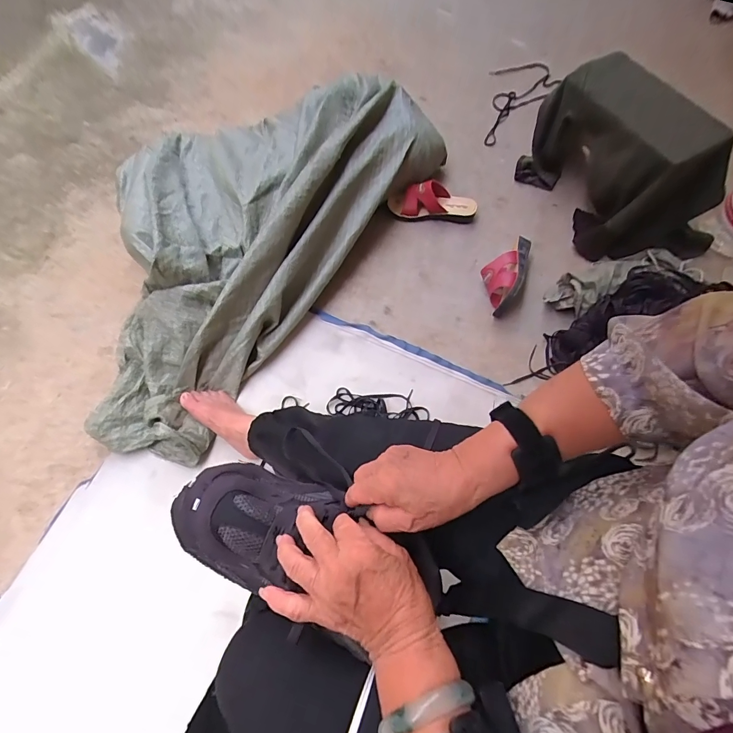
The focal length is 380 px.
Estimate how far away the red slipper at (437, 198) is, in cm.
101.5
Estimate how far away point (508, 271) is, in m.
0.88
